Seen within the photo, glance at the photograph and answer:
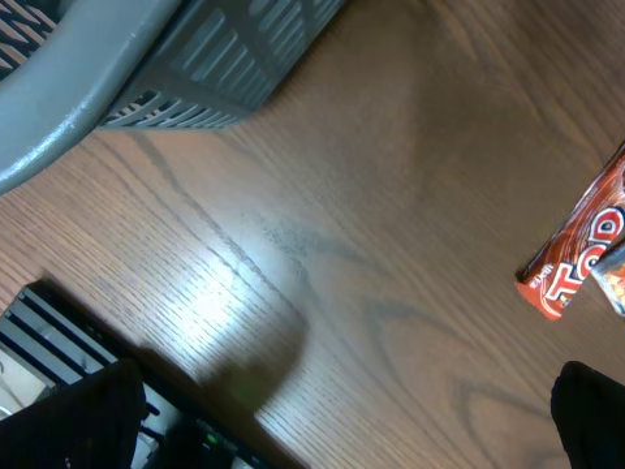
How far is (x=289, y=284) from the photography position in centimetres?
37.3

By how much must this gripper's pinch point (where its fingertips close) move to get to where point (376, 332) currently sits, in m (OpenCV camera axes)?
(0.051, 0.053, 0.277)

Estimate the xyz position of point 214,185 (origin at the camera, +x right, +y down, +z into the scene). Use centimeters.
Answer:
(-8.3, -4.2, 36.9)

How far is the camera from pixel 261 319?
1.245ft

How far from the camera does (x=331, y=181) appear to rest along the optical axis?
14.15 inches

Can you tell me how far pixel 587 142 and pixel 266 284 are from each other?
30.0cm

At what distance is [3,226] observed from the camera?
0.389 meters

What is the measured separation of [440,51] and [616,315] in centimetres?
27.7

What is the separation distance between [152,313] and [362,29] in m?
0.303

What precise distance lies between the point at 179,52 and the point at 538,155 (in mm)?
299

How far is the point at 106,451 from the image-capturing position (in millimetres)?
87

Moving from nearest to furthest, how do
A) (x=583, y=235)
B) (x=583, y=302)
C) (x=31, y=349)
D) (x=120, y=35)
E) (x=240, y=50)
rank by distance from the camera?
1. (x=120, y=35)
2. (x=240, y=50)
3. (x=583, y=235)
4. (x=583, y=302)
5. (x=31, y=349)

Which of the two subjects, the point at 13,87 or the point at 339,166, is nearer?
the point at 13,87

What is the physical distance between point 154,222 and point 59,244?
8.8cm

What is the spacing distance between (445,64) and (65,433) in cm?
35.2

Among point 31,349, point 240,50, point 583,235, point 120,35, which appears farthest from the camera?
point 31,349

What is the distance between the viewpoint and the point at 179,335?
1.271 ft

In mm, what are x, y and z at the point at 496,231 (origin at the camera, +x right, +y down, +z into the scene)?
(159, -3, 352)

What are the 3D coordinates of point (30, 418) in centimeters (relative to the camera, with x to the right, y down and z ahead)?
(-4.4, 2.9, 6.9)

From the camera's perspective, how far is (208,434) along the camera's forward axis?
1.204ft

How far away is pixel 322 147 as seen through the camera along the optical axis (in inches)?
14.05

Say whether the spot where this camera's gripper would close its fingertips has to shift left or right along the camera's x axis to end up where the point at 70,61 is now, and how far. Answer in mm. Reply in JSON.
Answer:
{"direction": "left", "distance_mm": 71}

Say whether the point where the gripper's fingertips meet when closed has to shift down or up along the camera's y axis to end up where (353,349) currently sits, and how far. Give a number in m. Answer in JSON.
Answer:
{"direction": "down", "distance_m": 0.069}

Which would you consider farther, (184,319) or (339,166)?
(184,319)

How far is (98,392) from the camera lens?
83 millimetres

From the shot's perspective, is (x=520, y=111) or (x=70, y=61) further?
(x=520, y=111)

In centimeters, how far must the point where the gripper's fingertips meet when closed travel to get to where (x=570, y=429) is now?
4.9
